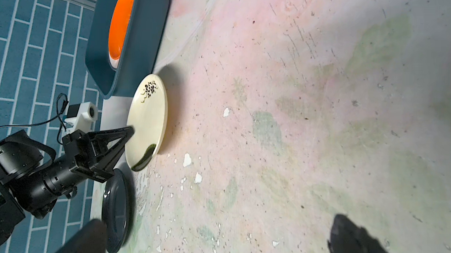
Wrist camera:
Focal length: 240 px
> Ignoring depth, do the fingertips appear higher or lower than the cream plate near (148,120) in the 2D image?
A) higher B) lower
B)
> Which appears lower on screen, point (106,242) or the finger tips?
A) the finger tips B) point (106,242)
B)
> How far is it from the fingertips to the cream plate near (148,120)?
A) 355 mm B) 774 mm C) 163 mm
A)
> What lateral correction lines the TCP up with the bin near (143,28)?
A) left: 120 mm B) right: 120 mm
A)
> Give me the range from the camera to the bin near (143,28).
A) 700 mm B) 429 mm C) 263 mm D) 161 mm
B)
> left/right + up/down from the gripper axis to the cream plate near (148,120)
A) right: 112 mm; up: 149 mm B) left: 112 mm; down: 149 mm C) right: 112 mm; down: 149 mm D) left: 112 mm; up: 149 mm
B)
